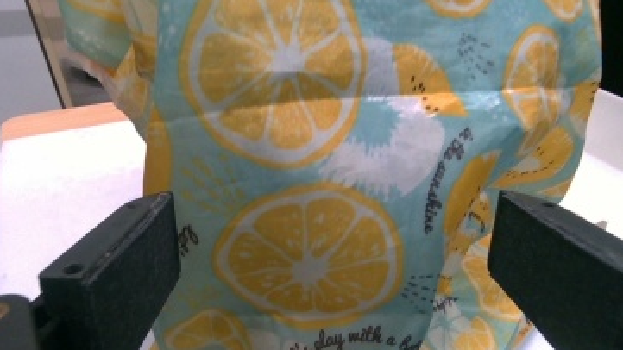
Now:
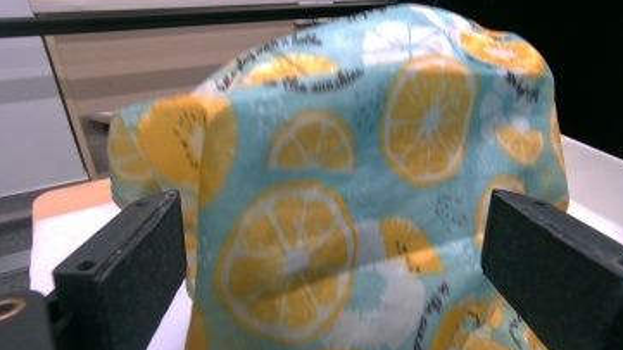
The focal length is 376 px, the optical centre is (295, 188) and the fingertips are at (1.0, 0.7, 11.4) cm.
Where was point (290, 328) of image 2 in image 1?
[278, 147]
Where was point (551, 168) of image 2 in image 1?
[588, 32]
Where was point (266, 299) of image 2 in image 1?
[248, 105]
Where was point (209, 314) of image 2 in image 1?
[172, 120]
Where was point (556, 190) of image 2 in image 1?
[589, 65]
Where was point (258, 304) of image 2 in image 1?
[237, 110]
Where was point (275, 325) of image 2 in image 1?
[258, 140]
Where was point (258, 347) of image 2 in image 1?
[235, 170]
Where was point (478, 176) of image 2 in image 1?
[511, 20]
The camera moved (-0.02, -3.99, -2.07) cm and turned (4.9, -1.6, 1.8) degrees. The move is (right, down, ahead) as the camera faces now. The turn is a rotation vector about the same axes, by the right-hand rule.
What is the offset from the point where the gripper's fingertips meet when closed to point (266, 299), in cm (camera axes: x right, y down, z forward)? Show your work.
Same point in image 1: (248, 105)
Lens distortion: small
Corrected for the turn = (248, 105) rotated by (-4.9, 1.6, -1.8) degrees = (257, 140)
Shift in y = 140 - 299 = -159 px
Pixels from centre = 140 - 188 = -48 px
Depth = (focal length * move down - pixels from centre * move ahead) / shift = (376 * (-3.99) - (-48) * (-2.07)) / (-159) = (-1500.24 - 99.36) / (-159) = -1599.6 / (-159) = 10.1 cm
Right of the camera = (x - centre x) * depth / focal length = (266 - 295) * 10.1 / 376 = -0.8 cm
Down from the camera = (y - centre y) * depth / focal length = (299 - 188) * 10.1 / 376 = 3.0 cm
Offset = (right, down, depth) - fingertips = (-0.8, 3.0, 10.1) - (1.0, 0.7, 11.4) = (-1.8, 2.3, -1.3) cm
Is that point where the fingertips would close? maybe
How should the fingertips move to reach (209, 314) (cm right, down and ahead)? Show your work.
Same point in image 1: (172, 120)
Lens distortion: small
Corrected for the turn = (172, 120) rotated by (-4.9, 1.6, -1.8) degrees = (183, 157)
Shift in y = 157 - 314 = -157 px
Pixels from centre = 157 - 188 = -31 px
Depth = (focal length * move down - pixels from centre * move ahead) / shift = (376 * (-3.99) - (-31) * (-2.07)) / (-157) = (-1500.24 - 64.17) / (-157) = -1564.41 / (-157) = 10.0 cm
Right of the camera = (x - centre x) * depth / focal length = (209 - 295) * 10.0 / 376 = -2.3 cm
Down from the camera = (y - centre y) * depth / focal length = (314 - 188) * 10.0 / 376 = 3.4 cm
Offset = (right, down, depth) - fingertips = (-2.3, 3.4, 10.0) - (1.0, 0.7, 11.4) = (-3.3, 2.7, -1.4) cm
Is that point where the fingertips would close? no
